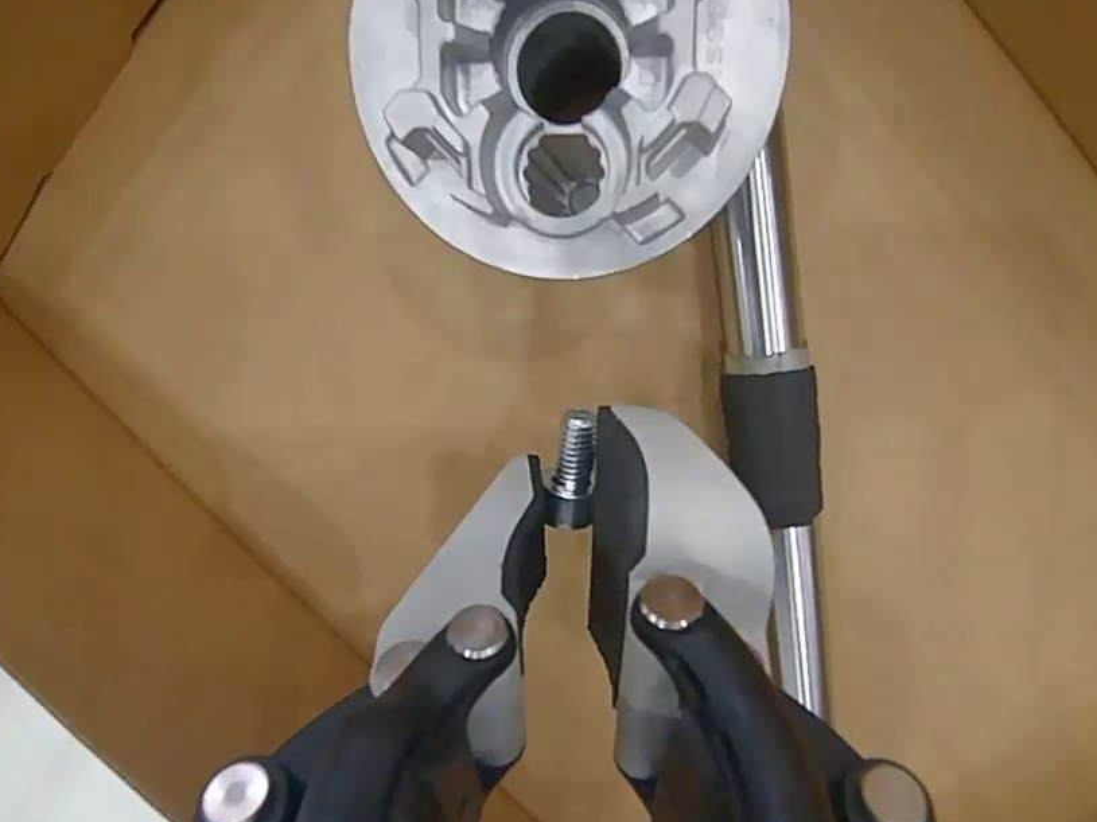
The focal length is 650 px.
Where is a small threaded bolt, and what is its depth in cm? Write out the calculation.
Pixel: (567, 474)
Opposite edges: (565, 528), (575, 409)
Apparent size = sqrt((575 - 565)^2 + (528 - 409)^2) = 119 px
Real size: about 2.2 cm
Depth = focal length * real size / apparent size = 650 * 2.2 / 119 = 12.0 cm
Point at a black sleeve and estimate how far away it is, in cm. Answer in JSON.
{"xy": [774, 404], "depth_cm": 13.1}
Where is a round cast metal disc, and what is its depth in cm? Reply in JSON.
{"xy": [572, 71], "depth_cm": 9.1}
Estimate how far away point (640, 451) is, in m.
0.106
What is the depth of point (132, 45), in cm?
13.8
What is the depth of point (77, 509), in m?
0.141
